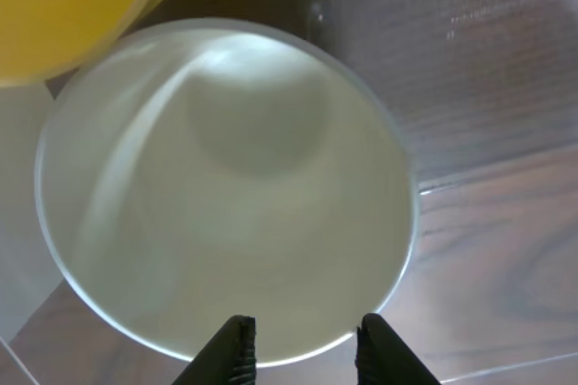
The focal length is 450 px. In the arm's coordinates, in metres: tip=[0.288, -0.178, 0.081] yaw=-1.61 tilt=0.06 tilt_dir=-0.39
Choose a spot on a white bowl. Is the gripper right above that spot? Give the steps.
White bowl: at (226, 186)
Where the gripper would land: (289, 183)
Error right in the picture ≈ -0.024 m
Error up in the picture ≈ -0.001 m
Picture right, in the arm's axes = (cos(yaw), sin(yaw)) = (cos(-1.61), sin(-1.61)) = (-0.039, -0.999)
Picture up, in the arm's axes = (-sin(yaw), cos(yaw)) = (0.999, -0.039)
Move = error right × picture right + error up × picture up = -0.024 × (-0.039, -0.999) + (-0.001) × (0.999, -0.039) = (0.000, 0.024) m
Target = tip + move = (0.288, -0.178) + (0.000, 0.024) = (0.288, -0.154) m
Distance to move = √(0.000² + 0.024²) = 0.024 m
Lined up (within 0.02 m)? 0.024 ≥ 0.02, so no
